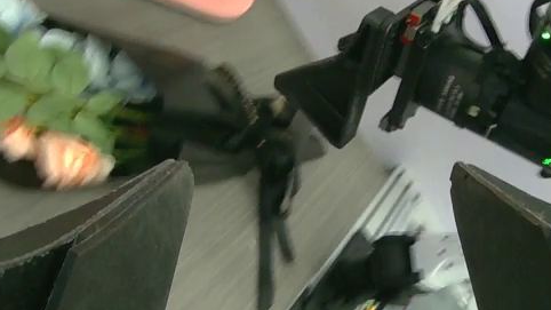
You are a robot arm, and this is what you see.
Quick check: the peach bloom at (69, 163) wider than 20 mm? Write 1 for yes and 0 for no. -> 1
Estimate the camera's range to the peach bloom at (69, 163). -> about 40.7 cm
